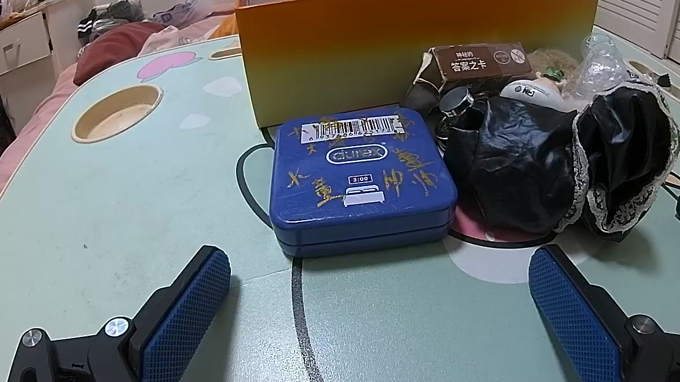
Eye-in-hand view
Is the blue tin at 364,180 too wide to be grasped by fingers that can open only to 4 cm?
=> yes
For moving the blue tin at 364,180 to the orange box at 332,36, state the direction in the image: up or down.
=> up
